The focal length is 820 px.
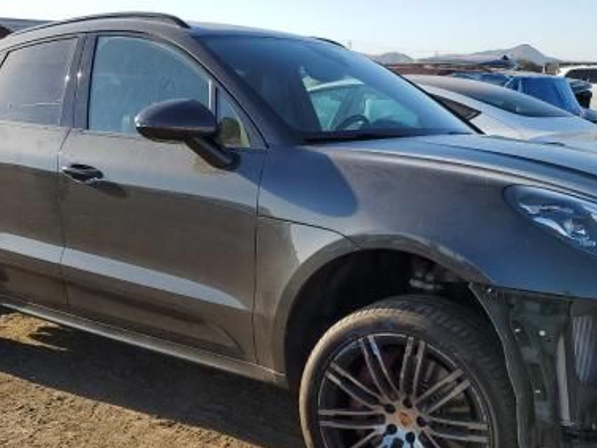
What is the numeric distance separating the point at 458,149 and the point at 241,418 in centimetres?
158

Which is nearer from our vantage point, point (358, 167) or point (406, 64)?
point (358, 167)

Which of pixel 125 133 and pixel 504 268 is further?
pixel 125 133

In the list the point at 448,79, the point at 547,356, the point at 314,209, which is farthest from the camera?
the point at 448,79

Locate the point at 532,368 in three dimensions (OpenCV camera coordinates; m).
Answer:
(0.73, 0.44, 2.49)

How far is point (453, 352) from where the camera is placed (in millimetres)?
2592

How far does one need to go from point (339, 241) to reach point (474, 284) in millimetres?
506

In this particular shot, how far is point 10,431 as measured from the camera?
3598 millimetres

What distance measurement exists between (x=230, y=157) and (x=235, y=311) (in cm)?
59

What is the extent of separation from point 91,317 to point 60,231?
41 centimetres

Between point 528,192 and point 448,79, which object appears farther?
point 448,79

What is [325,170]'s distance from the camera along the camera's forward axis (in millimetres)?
2973

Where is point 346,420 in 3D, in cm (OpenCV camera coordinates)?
(17, 70, 287)

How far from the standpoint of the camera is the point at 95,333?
3729 millimetres

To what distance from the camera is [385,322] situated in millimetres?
2735

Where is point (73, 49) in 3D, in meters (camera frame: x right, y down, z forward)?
(-1.05, -0.81, 3.92)

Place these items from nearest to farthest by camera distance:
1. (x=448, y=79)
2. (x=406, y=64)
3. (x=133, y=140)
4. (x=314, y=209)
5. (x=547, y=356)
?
(x=547, y=356)
(x=314, y=209)
(x=133, y=140)
(x=448, y=79)
(x=406, y=64)

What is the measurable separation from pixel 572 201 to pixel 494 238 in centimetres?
30

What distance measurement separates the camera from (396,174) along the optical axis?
2846 millimetres

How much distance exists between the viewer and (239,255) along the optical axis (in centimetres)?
311

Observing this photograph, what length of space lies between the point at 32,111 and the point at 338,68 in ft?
4.85

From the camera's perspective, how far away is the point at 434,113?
4001 millimetres

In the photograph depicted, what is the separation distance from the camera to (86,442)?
11.5ft
